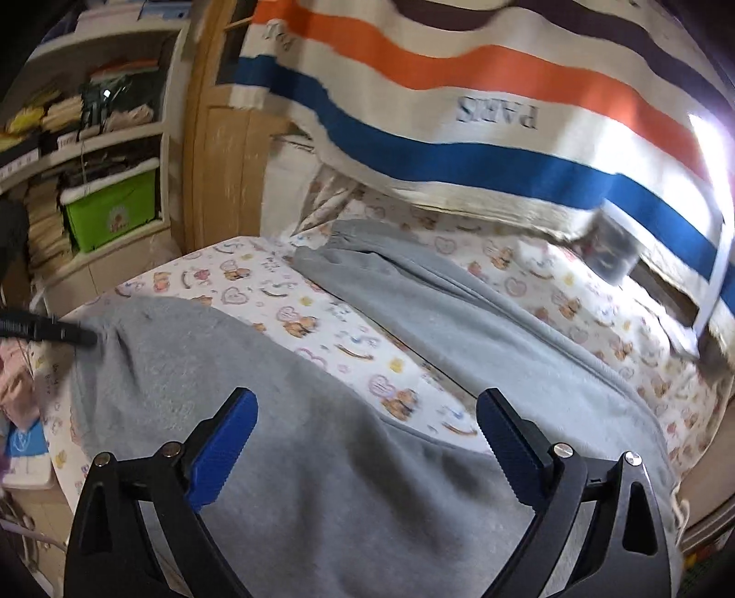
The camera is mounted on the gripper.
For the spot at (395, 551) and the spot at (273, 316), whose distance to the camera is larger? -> the spot at (273, 316)
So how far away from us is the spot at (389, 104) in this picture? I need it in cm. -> 31.2 centimetres
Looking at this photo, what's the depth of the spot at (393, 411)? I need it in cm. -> 21.2 centimetres
